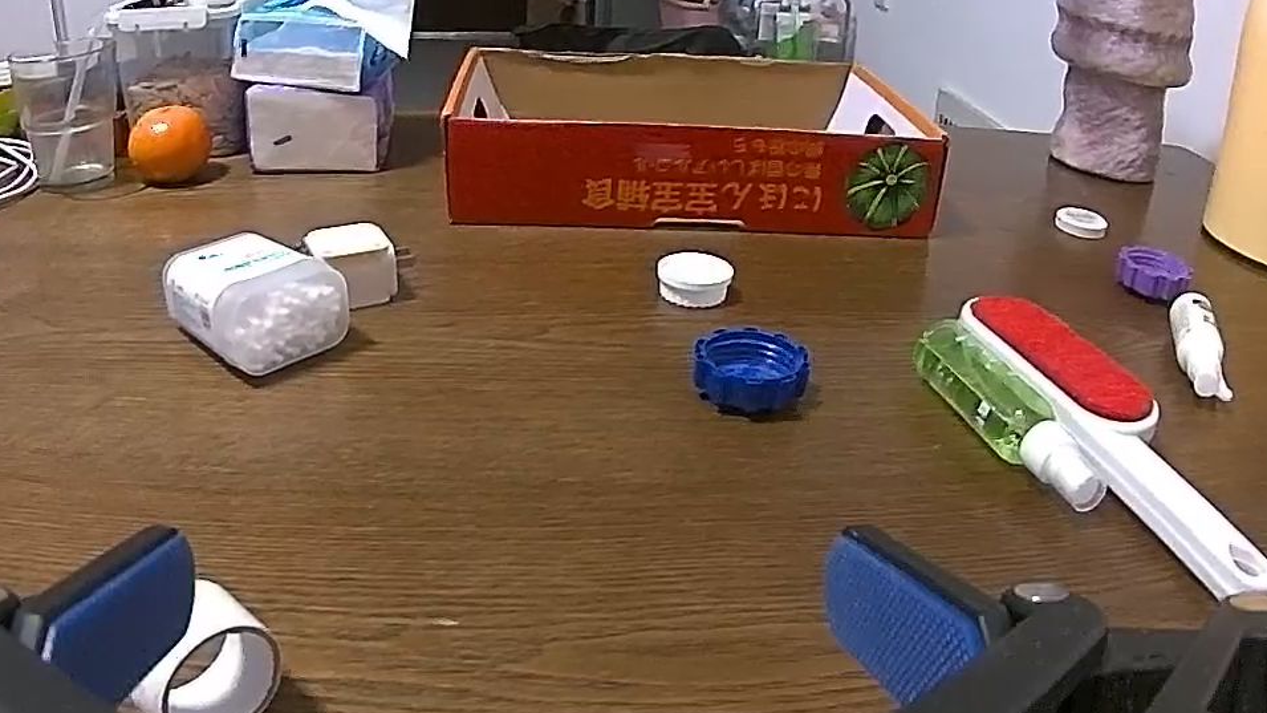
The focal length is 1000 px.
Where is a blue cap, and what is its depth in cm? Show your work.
Position in the image: (750, 372)
Endpoints: (693, 371), (808, 371)
Size in pixels = 808 − 693 = 115 px
Actual size ≈ 5.3 cm
Depth = focal length × actual size ÷ size in pixels = 1000 × 5.3 ÷ 115 = 46.1 cm
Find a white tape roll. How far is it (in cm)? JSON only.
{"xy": [234, 691], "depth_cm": 26.6}
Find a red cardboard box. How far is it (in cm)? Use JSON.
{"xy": [551, 138], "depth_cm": 60.6}
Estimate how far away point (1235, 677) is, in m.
0.075
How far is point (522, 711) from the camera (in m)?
0.282
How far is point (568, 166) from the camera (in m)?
0.613
